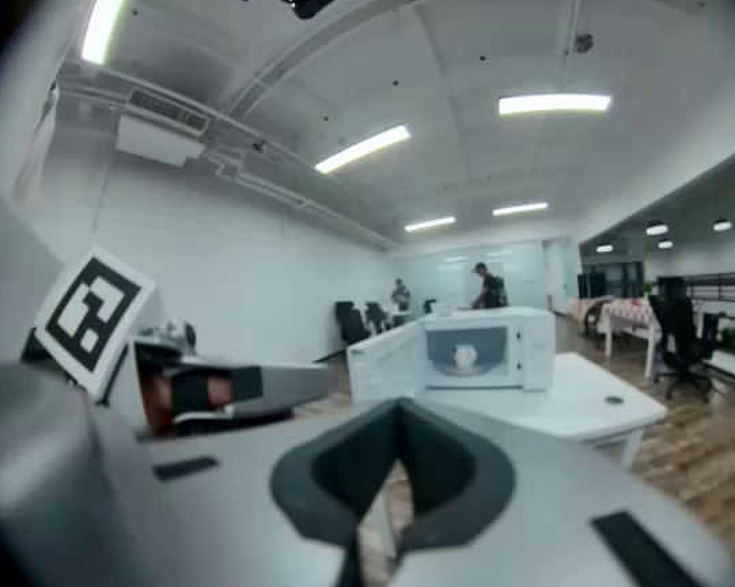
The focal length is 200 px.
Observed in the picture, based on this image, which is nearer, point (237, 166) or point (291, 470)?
point (291, 470)

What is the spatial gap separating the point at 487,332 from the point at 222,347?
3304mm

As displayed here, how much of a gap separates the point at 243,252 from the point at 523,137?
5.311 metres

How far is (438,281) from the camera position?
235.94 inches

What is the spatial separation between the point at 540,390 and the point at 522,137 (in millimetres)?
4463

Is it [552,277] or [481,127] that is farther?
[552,277]

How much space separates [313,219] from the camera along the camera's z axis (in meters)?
4.343

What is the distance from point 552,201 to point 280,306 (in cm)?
710.9

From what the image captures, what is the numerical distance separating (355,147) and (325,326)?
131.42 inches

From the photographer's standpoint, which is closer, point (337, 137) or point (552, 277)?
point (337, 137)

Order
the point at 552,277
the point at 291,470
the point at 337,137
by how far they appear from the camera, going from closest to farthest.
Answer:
the point at 291,470, the point at 337,137, the point at 552,277

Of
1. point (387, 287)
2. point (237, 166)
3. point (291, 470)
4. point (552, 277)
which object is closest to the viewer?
point (291, 470)

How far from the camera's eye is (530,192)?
4.199m

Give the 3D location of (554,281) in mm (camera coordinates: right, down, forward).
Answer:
(4928, -353, 4104)

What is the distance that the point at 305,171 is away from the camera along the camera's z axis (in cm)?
373.1

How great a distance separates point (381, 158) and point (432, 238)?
125.17 inches

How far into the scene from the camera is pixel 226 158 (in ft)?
7.180

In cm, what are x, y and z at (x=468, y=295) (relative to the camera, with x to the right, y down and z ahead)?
(288.2, 4.6, 543.4)

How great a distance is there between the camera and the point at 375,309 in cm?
422.9

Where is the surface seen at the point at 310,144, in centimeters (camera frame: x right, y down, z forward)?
(-107.3, -262.6, 319.5)

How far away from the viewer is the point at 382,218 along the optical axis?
586.4 cm

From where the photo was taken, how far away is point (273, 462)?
6.7 cm

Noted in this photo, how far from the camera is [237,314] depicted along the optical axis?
9.593 ft
